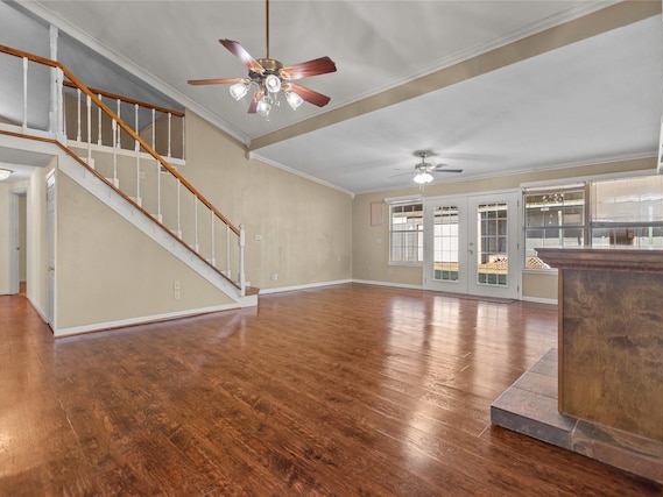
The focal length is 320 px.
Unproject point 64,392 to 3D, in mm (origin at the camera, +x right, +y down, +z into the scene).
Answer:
(-1946, 1053, 2268)

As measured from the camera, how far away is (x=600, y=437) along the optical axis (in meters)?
1.70

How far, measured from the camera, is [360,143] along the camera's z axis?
18.6ft

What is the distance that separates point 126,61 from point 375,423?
6.28 meters

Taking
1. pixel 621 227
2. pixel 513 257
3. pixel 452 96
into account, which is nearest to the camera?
pixel 452 96

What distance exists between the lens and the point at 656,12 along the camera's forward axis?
8.60 feet

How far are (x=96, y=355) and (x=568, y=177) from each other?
7414mm

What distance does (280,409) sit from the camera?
2.10 metres

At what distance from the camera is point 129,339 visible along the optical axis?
358 centimetres

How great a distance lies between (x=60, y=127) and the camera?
3.66 m

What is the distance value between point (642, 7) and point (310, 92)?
2711 millimetres

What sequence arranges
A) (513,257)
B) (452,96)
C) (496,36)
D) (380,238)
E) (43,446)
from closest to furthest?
(43,446) < (496,36) < (452,96) < (513,257) < (380,238)

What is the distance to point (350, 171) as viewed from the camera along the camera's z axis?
7.30 meters

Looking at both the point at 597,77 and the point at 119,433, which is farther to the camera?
the point at 597,77

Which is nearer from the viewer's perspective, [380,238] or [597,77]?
[597,77]

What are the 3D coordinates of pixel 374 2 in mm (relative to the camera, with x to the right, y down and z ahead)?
(426, -2472, 3288)

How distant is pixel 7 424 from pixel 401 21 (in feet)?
15.1

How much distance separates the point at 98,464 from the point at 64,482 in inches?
5.4

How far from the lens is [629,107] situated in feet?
12.9

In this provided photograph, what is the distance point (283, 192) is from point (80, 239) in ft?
14.0

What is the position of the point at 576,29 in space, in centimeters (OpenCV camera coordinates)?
(214, -192, 296)

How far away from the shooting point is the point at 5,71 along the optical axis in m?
5.37

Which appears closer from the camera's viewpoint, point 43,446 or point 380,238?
point 43,446
